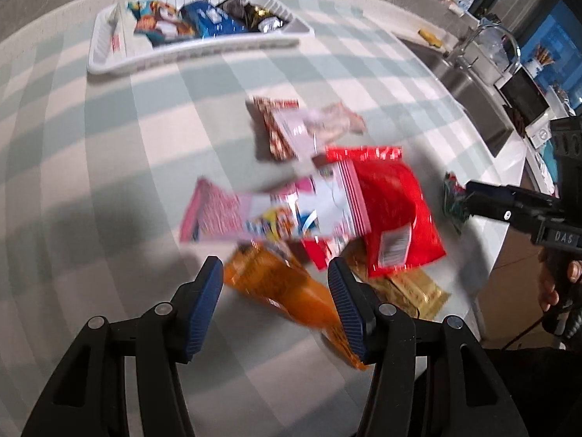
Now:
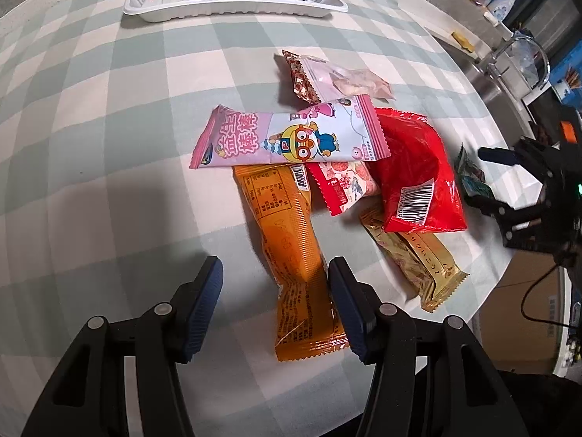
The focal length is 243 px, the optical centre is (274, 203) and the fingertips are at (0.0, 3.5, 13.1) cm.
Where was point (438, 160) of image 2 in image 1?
[414, 203]
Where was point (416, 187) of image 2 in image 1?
[395, 232]
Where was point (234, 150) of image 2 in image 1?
[219, 230]
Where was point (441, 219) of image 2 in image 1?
[420, 255]
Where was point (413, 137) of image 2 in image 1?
[389, 183]
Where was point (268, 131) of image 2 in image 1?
[249, 212]
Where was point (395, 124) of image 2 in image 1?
[371, 171]
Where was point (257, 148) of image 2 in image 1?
[240, 229]
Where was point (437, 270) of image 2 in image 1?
[421, 298]
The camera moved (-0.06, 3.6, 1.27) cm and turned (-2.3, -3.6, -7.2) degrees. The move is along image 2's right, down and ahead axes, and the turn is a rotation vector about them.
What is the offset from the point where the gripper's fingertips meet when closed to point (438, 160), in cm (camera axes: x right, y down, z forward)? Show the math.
Same point in image 1: (414, 203)
Lens distortion: too large to triangulate
Depth by eye: about 13.9 cm
Right of the camera: about 11.4 cm
Down from the camera: about -2.9 cm
From the fingertips = (right, down, depth) - fingertips = (11.4, -2.9, 13.9) - (0.0, 3.5, 13.1) = (11.4, -6.4, 0.8) cm
Between the fingers? no
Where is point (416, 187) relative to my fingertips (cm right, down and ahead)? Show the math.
Same point in image 1: (395, 232)
Lens distortion: too large to triangulate
Depth by eye: about 14.4 cm
Right of the camera: about 9.6 cm
Down from the camera: about -1.1 cm
From the fingertips = (right, down, depth) - fingertips = (9.6, -1.1, 14.4) - (0.0, 3.5, 13.1) = (9.6, -4.6, 1.3) cm
Between the fingers? no
